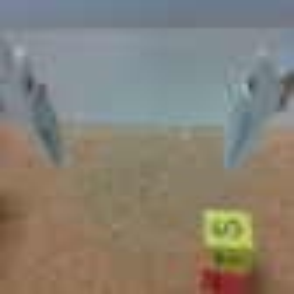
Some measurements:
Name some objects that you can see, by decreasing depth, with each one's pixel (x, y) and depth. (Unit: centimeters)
1. red letter block: [218, 281]; 30.7 cm
2. yellow letter block: [229, 239]; 28.3 cm

